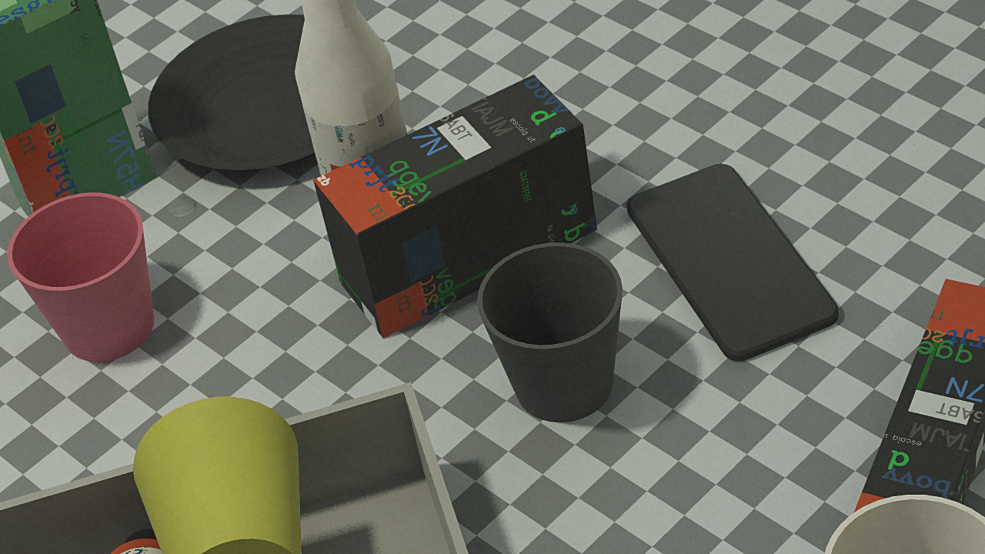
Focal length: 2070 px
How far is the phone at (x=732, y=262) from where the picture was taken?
Approx. 1.30 m

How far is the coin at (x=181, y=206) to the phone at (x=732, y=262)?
Approx. 0.38 m

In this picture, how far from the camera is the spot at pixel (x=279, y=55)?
Approx. 1.50 m

